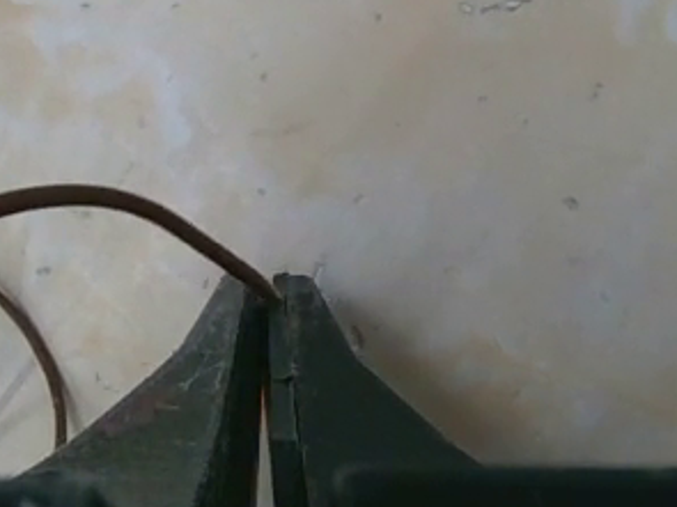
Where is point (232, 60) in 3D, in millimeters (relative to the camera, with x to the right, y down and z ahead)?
(-18, -33, 166)

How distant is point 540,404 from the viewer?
0.142 metres

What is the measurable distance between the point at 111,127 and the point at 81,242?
0.067 feet

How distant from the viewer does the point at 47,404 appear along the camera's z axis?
0.164 meters

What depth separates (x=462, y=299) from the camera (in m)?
0.148

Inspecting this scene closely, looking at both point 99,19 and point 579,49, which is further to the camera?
point 99,19

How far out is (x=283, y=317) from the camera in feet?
0.408

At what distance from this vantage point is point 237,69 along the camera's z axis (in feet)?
0.545

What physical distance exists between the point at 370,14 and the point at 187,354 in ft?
0.245

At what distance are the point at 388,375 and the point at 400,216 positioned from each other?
0.94 inches

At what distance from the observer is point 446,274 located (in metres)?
0.150

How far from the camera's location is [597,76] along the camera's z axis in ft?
0.489

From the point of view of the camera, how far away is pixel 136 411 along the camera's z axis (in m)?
0.093

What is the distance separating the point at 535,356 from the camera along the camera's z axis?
0.472 ft

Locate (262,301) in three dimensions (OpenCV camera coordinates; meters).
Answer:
(-0.010, 0.006, 0.133)

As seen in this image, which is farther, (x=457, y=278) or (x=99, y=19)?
(x=99, y=19)

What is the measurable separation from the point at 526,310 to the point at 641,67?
0.040 m

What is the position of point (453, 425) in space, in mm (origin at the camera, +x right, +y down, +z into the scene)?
(16, 24, 145)

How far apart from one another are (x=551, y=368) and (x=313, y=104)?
0.183ft

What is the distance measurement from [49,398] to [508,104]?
0.287 feet
